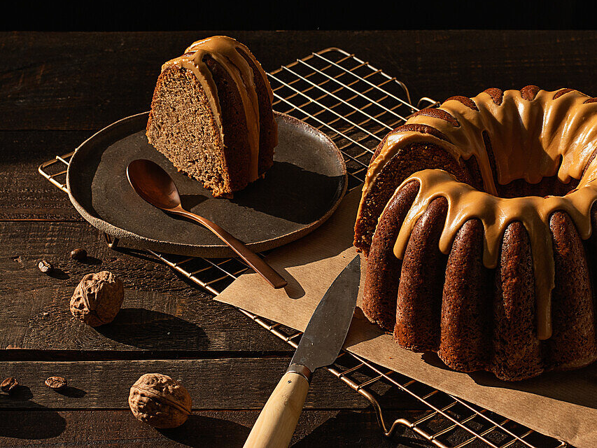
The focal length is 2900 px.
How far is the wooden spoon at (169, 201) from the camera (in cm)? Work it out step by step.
Opposite edges: (134, 160), (275, 288)
Actual size across the view ≈ 15.8 cm
Size in the image = √((275 − 134)² + (288 − 160)²) = 190 px
Distance = focal length × actual size ÷ size in the image = 2900 × 15.8 ÷ 190 = 241.2 cm
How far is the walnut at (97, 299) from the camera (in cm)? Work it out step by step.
Opposite edges: (96, 272), (96, 326)
Actual size across the view ≈ 4.2 cm
Size in the image = 326 − 272 = 54 px
Distance = focal length × actual size ÷ size in the image = 2900 × 4.2 ÷ 54 = 225.6 cm
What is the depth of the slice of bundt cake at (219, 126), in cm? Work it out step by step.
Opposite edges: (214, 36), (214, 196)
Actual size across the view ≈ 13.3 cm
Size in the image = 196 − 36 = 160 px
Distance = focal length × actual size ÷ size in the image = 2900 × 13.3 ÷ 160 = 241.1 cm
